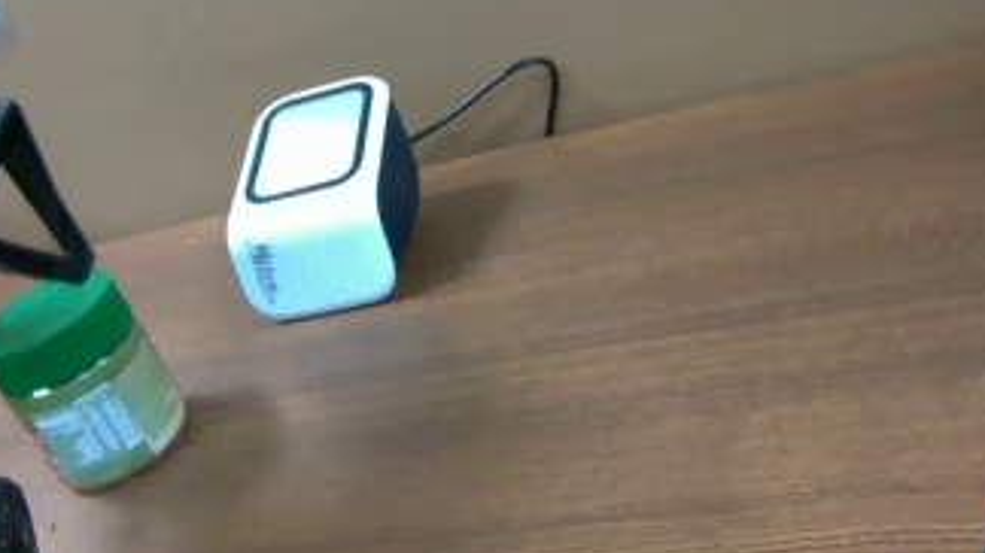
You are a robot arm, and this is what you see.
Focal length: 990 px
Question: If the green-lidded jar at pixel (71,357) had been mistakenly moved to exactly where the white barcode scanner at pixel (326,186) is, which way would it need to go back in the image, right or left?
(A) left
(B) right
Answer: A

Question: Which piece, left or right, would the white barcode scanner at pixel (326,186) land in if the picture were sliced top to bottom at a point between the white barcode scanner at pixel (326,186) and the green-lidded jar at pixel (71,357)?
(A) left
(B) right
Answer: B

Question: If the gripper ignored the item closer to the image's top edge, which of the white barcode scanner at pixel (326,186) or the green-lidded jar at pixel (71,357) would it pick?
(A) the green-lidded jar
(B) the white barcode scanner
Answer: A

